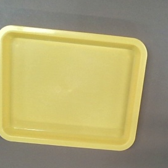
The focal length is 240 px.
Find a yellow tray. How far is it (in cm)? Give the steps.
Pixel: (67, 88)
Opposite edges: (62, 145), (73, 31)
Size in pixels = sqrt((73 - 62)^2 + (145 - 31)^2) = 115 px
Real size ≈ 26.6 cm
Distance = focal length * real size / size in pixels = 240 * 26.6 / 115 = 55.5 cm
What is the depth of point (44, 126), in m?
0.598
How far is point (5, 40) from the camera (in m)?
0.528
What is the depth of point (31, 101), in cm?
58.1
